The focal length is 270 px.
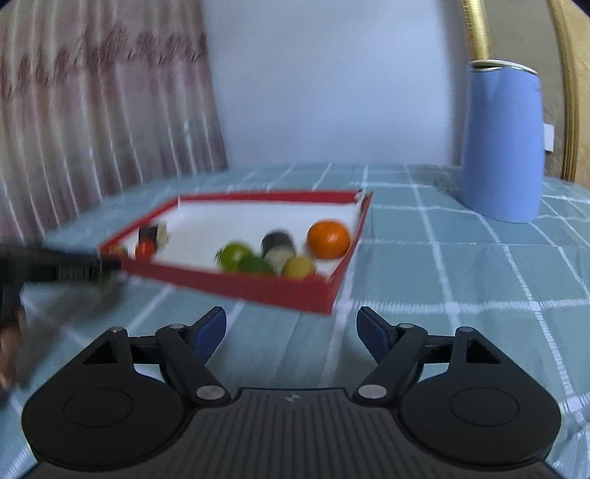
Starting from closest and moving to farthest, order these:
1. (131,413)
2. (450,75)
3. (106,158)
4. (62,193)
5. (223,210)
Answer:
(131,413), (223,210), (450,75), (62,193), (106,158)

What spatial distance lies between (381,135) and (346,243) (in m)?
0.878

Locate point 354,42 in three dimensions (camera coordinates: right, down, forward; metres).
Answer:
(0.242, -0.776, 0.829)

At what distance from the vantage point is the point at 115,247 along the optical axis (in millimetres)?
319

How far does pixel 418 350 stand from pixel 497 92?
370mm

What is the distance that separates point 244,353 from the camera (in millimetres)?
187

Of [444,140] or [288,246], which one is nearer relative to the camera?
[288,246]

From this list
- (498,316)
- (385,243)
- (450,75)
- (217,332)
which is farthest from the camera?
(450,75)

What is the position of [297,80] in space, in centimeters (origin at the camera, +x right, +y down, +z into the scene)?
(2.5, -69.7, 102.8)

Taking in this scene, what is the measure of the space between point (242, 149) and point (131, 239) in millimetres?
1096

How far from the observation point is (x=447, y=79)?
0.732 m

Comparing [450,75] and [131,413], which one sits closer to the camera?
[131,413]

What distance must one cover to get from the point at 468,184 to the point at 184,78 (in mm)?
1360

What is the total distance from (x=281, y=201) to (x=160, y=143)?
103.6cm

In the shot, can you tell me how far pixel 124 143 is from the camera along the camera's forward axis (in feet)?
3.150

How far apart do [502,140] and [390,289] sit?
267mm

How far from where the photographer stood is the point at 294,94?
1.065 meters

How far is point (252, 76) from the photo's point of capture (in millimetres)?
1113

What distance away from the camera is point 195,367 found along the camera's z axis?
0.066 meters

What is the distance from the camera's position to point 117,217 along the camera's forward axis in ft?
1.695

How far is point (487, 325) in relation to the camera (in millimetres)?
167

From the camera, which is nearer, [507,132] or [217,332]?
[217,332]

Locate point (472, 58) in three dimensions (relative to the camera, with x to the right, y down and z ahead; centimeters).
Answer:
(57.3, -59.1, 57.7)
